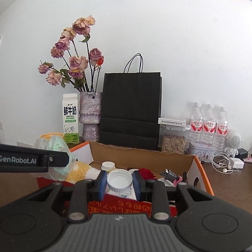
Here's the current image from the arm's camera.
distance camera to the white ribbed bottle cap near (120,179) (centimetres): 13
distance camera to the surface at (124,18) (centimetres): 64
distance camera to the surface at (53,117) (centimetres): 87
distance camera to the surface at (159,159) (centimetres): 39
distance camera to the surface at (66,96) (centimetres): 62
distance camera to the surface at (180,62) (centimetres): 59
